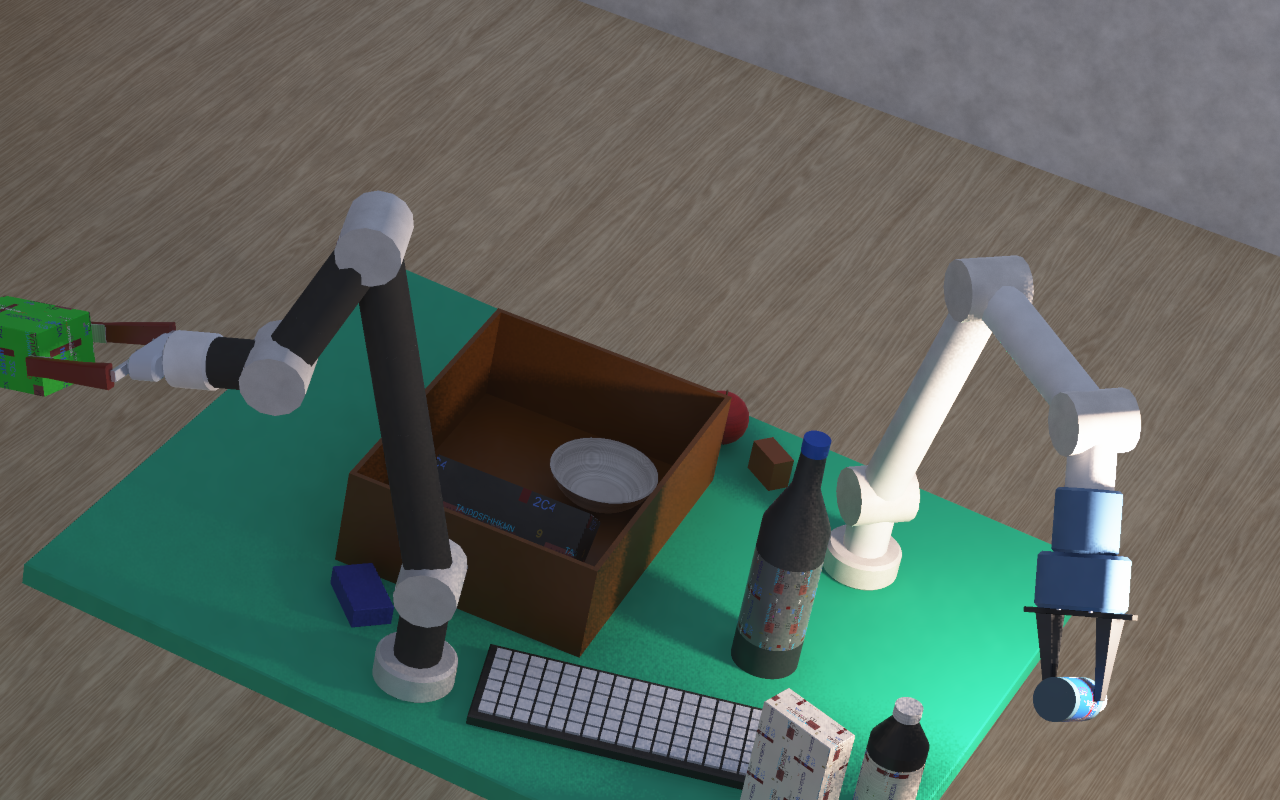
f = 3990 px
[request] How far back is the surface at [1036, 514] relative to the block at [770, 464], as seen by the camera?
[reply] 1.72 m.
[request] Please report the distance between the lens and the keyboard at [615, 716].
[reply] 4.27 m.
[request] How far away from the viewer does the surface at [900, 116] sit?
[reply] 7.36 m.
[request] What's the distance between the keyboard at [615, 716] and the bowl at [603, 474]?
[reply] 0.45 m.
